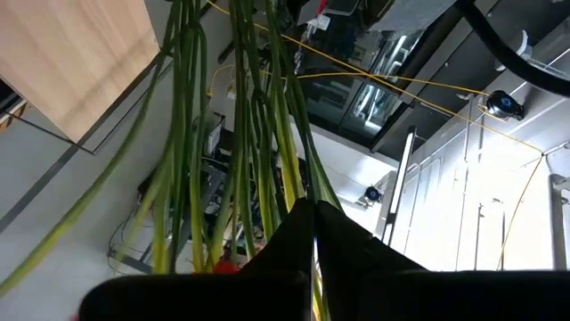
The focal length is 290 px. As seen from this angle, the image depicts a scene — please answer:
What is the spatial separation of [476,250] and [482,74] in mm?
2174

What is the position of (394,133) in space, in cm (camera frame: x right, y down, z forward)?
(166.1, -43.6, 464.8)

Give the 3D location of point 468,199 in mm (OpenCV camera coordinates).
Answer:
(1916, 417, 3091)

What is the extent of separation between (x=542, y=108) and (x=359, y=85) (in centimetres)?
218.5

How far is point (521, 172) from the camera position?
258.0cm

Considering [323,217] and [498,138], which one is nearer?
[323,217]

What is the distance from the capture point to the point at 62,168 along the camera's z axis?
177.9 centimetres

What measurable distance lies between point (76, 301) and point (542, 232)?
3925 millimetres

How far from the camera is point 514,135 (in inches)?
112.18

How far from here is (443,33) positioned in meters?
3.431

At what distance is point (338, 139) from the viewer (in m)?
4.829

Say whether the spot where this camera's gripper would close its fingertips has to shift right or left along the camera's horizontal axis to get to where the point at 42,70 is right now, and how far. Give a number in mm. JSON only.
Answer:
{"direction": "left", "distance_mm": 281}

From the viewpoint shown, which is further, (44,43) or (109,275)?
(109,275)

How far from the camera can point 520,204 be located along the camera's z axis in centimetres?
244.3

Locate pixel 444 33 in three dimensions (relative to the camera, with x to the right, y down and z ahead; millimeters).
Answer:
(1839, -1515, 3426)

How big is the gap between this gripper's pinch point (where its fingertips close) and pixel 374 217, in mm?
4885

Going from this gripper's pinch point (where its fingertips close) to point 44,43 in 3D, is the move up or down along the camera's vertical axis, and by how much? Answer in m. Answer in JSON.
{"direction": "up", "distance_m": 0.142}

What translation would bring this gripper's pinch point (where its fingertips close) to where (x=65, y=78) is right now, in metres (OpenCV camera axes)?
(-0.280, -0.116, 0.233)

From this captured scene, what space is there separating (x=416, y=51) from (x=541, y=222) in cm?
244.2

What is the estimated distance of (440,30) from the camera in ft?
11.262

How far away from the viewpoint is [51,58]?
316mm

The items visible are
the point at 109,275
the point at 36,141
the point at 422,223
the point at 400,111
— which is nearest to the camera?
the point at 36,141

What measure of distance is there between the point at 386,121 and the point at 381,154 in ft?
2.071

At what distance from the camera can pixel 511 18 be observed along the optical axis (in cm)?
295.5

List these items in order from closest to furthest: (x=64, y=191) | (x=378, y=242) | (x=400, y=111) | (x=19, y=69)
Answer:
(x=378, y=242) → (x=19, y=69) → (x=64, y=191) → (x=400, y=111)

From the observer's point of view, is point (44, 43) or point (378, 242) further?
point (44, 43)

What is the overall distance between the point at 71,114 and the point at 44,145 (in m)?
1.625
